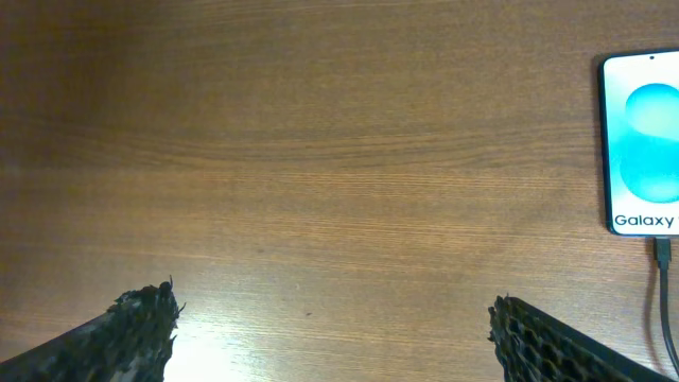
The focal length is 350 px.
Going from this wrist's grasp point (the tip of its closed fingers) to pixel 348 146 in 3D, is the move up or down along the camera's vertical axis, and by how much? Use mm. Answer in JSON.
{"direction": "up", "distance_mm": 80}

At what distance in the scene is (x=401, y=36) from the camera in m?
0.353

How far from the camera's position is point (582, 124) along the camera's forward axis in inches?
12.22

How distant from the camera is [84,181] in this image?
0.424m

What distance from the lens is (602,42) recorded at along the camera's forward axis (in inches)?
12.30

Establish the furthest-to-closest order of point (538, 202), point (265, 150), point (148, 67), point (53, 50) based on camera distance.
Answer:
point (53, 50) → point (148, 67) → point (265, 150) → point (538, 202)

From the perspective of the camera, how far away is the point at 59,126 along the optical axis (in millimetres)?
439

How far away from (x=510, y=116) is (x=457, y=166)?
0.068m

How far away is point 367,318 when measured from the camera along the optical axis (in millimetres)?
339

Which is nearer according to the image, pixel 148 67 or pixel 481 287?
pixel 481 287

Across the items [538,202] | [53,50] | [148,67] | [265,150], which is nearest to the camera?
[538,202]

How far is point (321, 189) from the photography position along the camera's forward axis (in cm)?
35.8

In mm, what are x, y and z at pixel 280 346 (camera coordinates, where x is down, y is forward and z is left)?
(160, 355, 61)

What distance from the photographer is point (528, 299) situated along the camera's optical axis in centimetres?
30.9

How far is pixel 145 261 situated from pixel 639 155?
50.7 centimetres

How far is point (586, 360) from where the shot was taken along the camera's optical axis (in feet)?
0.213

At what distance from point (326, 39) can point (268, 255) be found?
0.239m

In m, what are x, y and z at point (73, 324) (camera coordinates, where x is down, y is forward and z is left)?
(0.160, 0.412, 0.322)

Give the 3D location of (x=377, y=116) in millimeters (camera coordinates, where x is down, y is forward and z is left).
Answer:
(-77, 352, -38)

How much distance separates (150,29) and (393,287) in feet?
1.371

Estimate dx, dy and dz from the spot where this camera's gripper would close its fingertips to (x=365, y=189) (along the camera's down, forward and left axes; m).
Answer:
(-0.036, 0.253, -0.027)

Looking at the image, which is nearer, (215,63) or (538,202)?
(538,202)

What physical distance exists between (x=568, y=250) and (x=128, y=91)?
0.509 m

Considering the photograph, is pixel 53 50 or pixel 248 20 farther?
pixel 53 50

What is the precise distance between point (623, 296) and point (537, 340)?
0.974 feet

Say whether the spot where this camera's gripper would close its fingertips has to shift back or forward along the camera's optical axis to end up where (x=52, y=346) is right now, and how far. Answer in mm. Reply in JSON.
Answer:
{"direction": "back", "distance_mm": 35}

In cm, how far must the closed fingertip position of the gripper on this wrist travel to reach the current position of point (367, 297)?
25.6
